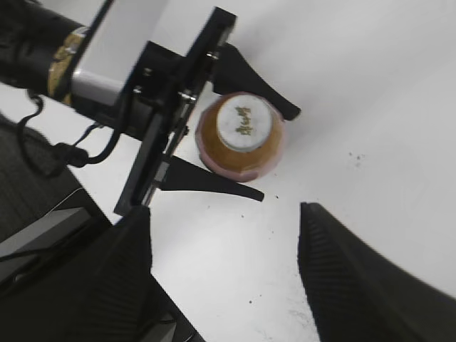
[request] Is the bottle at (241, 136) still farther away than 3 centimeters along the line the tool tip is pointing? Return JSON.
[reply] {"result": true}
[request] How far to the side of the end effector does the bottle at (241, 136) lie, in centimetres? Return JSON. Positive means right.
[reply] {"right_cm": 0.9}
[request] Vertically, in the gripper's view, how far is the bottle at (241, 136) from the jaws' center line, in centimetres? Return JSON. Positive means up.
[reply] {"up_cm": 1.0}
